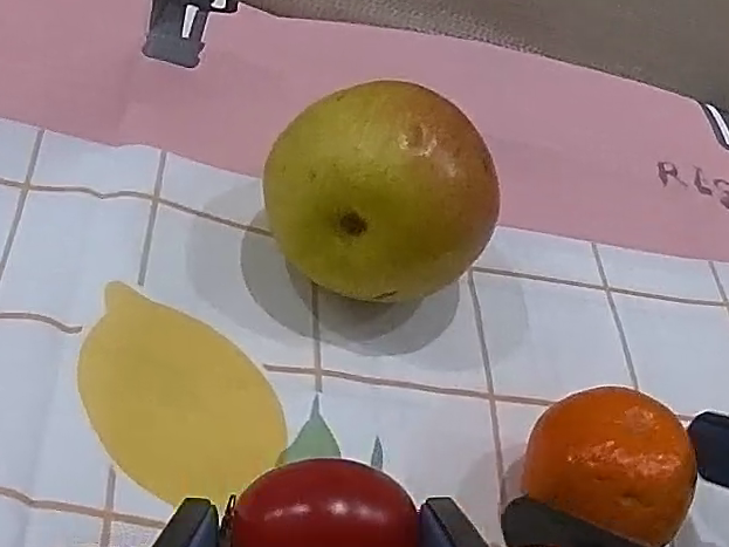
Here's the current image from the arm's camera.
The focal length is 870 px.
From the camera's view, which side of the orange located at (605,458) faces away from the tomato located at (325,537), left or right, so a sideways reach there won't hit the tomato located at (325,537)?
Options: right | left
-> right
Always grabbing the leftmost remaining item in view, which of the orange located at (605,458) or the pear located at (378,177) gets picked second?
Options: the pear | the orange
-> the orange
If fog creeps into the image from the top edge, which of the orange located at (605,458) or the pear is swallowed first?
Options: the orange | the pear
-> the pear
